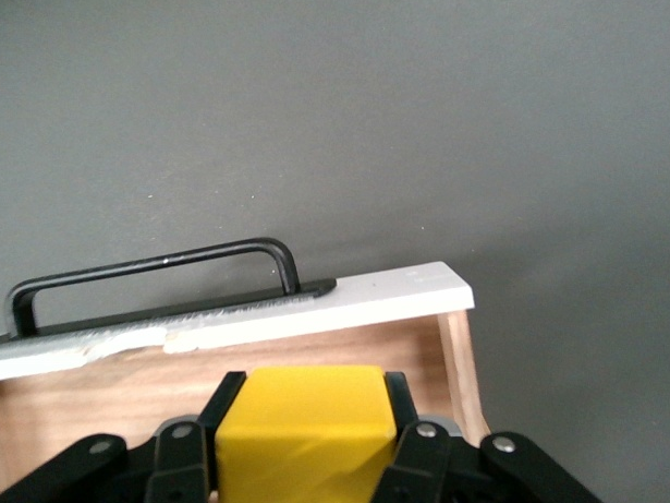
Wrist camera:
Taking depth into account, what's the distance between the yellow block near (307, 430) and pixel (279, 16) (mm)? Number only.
336
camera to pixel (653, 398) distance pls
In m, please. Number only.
0.368
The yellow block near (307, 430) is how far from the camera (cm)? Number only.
11.3
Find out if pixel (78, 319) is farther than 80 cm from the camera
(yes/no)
no
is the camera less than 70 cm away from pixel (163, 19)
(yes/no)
yes
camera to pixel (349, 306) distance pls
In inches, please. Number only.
7.2
